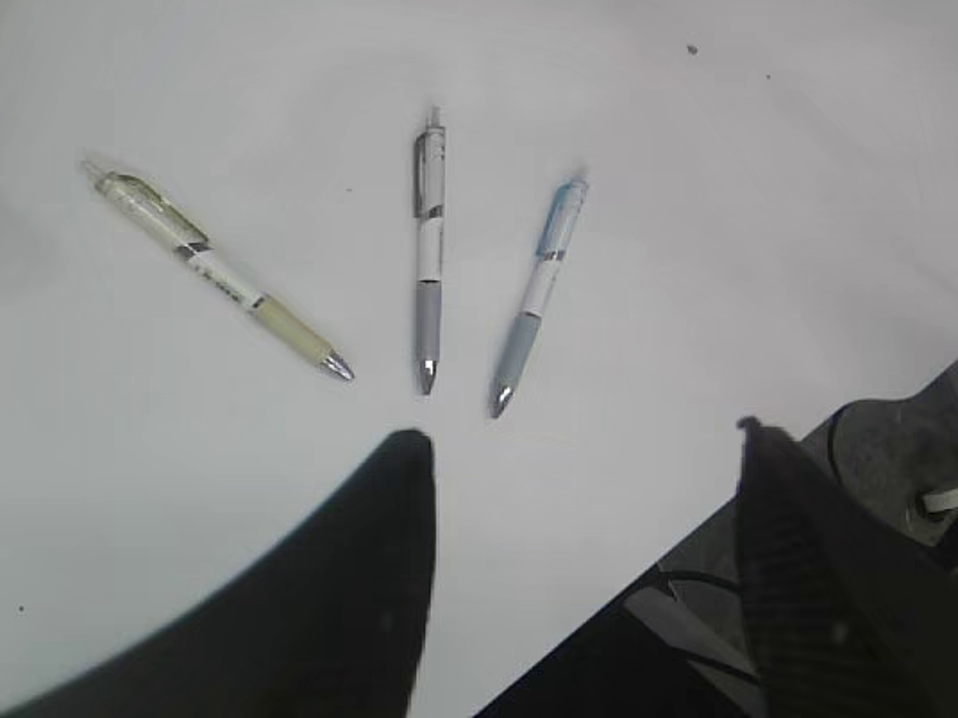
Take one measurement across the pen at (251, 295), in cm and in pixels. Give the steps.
Physical size ≈ 14.7 cm
Edges: (92, 162), (350, 377)
Apparent size = sqrt((350 - 92)^2 + (377 - 162)^2) = 336 px
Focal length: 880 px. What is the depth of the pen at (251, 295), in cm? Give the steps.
Depth = focal length * physical size / apparent size = 880 * 14.7 / 336 = 38.5 cm
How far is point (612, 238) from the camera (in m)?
0.492
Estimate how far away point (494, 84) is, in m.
0.483
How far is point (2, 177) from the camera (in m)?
0.375
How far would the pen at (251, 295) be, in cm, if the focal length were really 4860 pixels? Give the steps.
Depth = focal length * physical size / apparent size = 4860 * 14.7 / 336 = 212.6 cm
